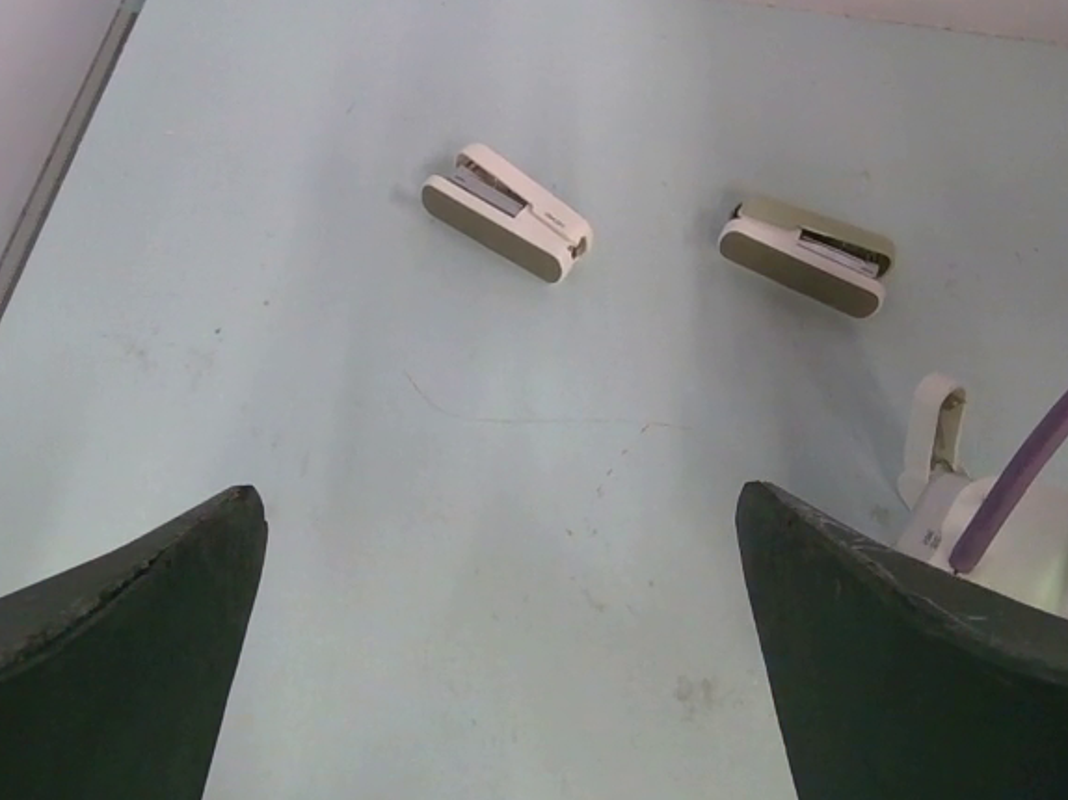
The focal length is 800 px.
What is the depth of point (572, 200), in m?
0.523
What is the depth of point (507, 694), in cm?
37.6
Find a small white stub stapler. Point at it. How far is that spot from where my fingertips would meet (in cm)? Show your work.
Where the fingertips would meet: pixel (500, 499), depth ≈ 14.9 cm
Small white stub stapler: pixel (488, 201), depth ≈ 48.4 cm
Ahead = object depth − fingertip depth = 48.4 − 14.9 = 33.5 cm
Right of the fingertips ≈ -1.3 cm
Down from the fingertips ≈ -14.0 cm
Distance = √(ahead² + right² + down²) = √(33.5² + (-1.3)² + (-14.0)²) = 36.3 cm
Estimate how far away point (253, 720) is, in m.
0.362
